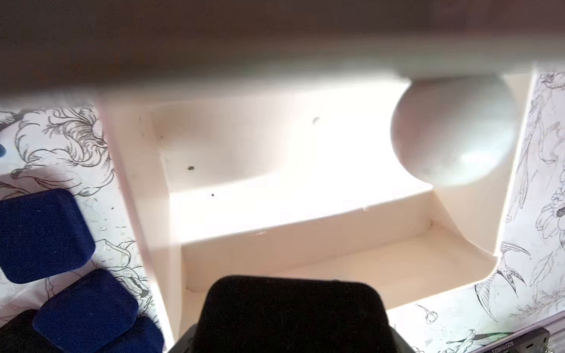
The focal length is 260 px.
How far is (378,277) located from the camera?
0.18 metres

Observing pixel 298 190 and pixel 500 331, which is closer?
pixel 298 190

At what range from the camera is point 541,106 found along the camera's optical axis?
30.7 centimetres

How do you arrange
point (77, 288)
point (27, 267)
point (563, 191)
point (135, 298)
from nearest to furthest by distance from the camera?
point (27, 267)
point (77, 288)
point (135, 298)
point (563, 191)

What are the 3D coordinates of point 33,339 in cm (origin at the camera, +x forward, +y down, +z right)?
(21.5, 12.7, -20.4)

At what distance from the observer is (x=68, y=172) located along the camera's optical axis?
0.21m

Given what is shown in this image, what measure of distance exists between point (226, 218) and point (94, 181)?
11.6 cm

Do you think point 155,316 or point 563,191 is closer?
point 155,316

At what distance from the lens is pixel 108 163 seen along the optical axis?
0.21m

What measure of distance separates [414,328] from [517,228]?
0.647ft

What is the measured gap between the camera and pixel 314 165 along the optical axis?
178 mm

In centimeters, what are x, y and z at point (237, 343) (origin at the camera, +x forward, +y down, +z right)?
(6.5, 4.0, -1.1)

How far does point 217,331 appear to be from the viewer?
67mm

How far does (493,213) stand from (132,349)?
301mm

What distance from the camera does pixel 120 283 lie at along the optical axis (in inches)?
9.38

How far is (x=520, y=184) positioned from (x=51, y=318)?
0.52 meters

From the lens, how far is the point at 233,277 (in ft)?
0.26

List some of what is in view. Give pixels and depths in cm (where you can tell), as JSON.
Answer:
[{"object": "white drawer", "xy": [296, 222], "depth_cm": 19.0}, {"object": "navy brooch boxes", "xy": [33, 236], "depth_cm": 19.3}, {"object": "black brooch box", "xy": [290, 350]}]
